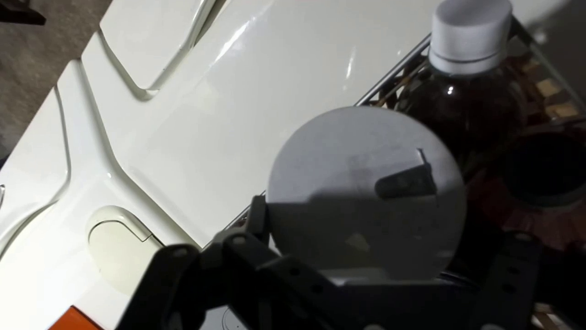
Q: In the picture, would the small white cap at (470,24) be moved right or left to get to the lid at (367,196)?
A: Left
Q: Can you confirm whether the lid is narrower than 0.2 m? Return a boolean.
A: True
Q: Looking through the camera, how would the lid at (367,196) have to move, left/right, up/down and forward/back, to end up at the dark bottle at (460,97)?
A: Right: 0.046 m; up: 0.044 m; forward: 0.014 m
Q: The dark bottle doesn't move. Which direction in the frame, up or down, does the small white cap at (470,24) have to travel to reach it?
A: Down
